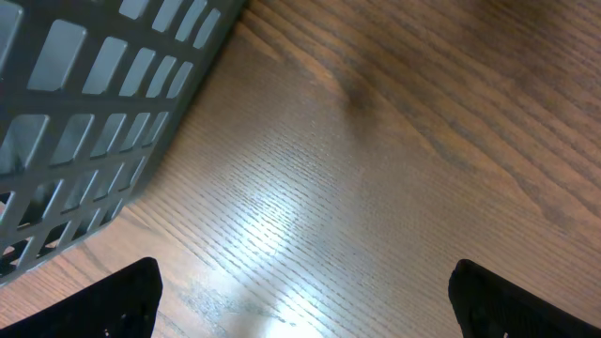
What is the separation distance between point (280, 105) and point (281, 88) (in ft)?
0.042

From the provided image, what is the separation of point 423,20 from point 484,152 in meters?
0.103

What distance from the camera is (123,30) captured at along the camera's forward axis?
12.7 cm

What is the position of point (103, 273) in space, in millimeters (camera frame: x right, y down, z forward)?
(-188, 98, 285)

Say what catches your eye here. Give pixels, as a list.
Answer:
- basket wall (94, 112)

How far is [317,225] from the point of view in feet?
0.802

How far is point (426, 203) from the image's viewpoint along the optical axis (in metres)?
0.228

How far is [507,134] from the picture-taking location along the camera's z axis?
213 millimetres

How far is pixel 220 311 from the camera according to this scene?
10.60 inches

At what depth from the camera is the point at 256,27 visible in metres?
0.232

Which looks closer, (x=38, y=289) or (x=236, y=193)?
(x=236, y=193)

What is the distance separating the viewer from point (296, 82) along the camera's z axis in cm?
23.2

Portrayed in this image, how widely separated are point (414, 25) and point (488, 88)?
0.223ft

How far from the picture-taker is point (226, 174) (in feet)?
0.825

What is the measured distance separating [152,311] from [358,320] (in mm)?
196

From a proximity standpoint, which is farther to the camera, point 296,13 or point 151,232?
point 151,232

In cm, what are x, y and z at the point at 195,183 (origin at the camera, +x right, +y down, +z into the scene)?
(-9.0, 1.2, 25.7)

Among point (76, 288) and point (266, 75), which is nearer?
point (266, 75)
